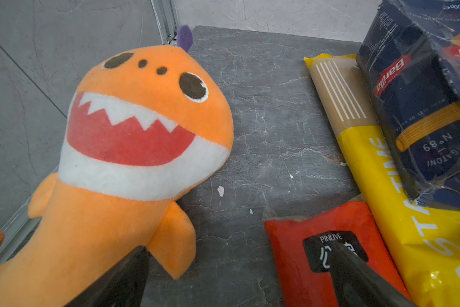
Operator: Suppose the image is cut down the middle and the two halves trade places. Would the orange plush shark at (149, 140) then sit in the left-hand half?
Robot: No
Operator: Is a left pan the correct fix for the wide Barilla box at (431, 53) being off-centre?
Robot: No
